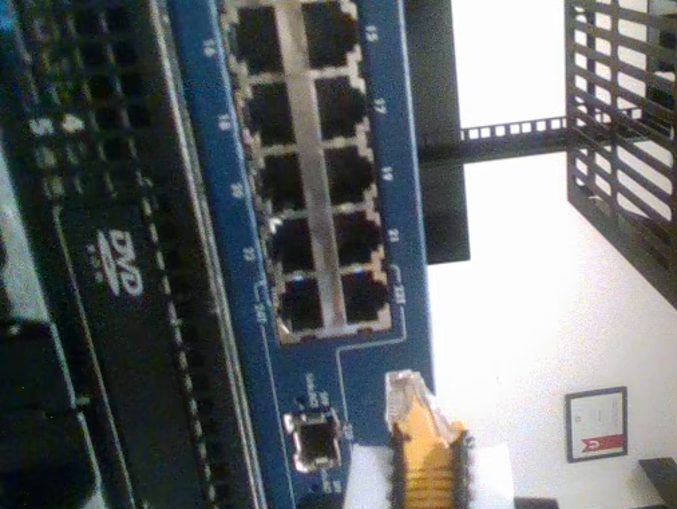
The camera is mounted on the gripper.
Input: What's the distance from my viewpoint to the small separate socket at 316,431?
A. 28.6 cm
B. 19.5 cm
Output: B. 19.5 cm
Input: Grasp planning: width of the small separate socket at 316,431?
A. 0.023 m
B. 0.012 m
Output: B. 0.012 m
